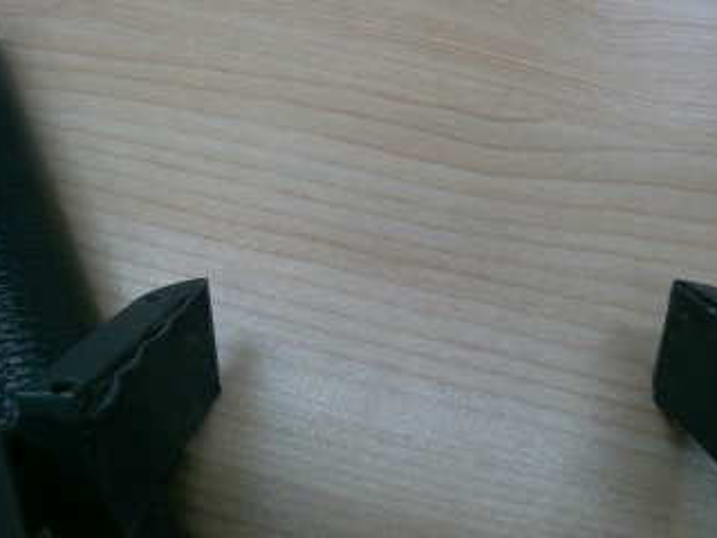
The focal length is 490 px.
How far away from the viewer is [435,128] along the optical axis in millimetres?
127

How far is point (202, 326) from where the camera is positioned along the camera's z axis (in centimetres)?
8.2

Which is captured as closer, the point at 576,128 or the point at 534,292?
the point at 534,292

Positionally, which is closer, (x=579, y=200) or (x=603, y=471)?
(x=603, y=471)

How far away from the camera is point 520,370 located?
0.096 meters

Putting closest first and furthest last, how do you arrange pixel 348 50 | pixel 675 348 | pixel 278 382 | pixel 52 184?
pixel 675 348 < pixel 278 382 < pixel 52 184 < pixel 348 50

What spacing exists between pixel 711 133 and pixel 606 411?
3.24 inches

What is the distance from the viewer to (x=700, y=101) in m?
0.125

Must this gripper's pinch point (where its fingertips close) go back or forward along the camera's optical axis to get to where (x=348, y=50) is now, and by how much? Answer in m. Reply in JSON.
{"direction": "forward", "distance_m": 0.032}

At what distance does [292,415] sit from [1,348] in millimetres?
49

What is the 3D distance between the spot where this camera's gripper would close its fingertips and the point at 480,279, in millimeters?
13

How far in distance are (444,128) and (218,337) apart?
0.076m

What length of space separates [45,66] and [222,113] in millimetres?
58

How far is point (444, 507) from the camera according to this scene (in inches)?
3.38

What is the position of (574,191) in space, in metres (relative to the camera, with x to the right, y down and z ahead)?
(0.053, -0.019, 0.115)

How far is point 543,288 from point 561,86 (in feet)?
0.208

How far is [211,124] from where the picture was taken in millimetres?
132

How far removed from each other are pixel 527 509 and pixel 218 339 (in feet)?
0.224

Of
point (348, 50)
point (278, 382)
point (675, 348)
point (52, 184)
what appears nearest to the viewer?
point (675, 348)

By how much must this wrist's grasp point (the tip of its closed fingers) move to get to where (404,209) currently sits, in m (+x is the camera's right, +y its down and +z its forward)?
(-0.005, -0.021, 0.004)

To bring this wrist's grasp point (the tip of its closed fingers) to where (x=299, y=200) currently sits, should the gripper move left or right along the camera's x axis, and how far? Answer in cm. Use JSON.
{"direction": "left", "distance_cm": 3.1}

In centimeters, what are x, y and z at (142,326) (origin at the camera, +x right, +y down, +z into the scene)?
(-3.0, 0.8, 7.0)

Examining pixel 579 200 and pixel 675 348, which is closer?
pixel 675 348

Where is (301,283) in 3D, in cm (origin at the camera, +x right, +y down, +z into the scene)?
(-1.2, 0.3, 10.9)

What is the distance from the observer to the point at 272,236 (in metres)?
0.115

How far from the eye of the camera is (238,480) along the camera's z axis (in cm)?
9.1

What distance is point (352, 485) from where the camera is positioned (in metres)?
0.089
